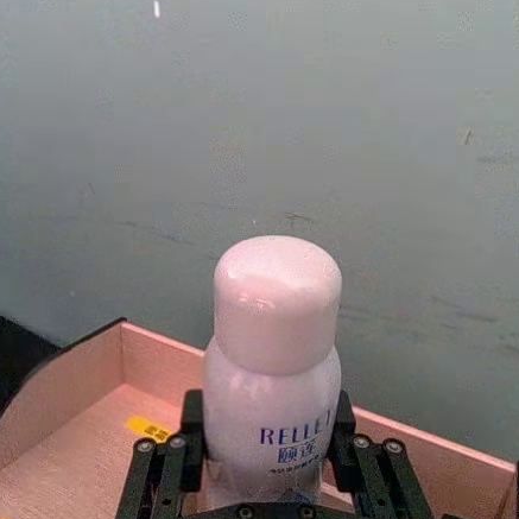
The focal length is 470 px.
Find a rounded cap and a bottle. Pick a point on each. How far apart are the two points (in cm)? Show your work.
Rounded cap: at (277, 282), depth ≈ 11.3 cm
Bottle: at (272, 360), depth ≈ 11.8 cm
Gap in the image plane ≈ 2.0 cm
Depth gap = 11.8 - 11.3 = 0.5 cm
Distance = √(gap in the image plane² + depth gap²) = √(2.0² + 0.5²) = 2.1 cm
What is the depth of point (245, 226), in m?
0.371
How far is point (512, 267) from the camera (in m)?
0.273
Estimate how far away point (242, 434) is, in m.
0.128
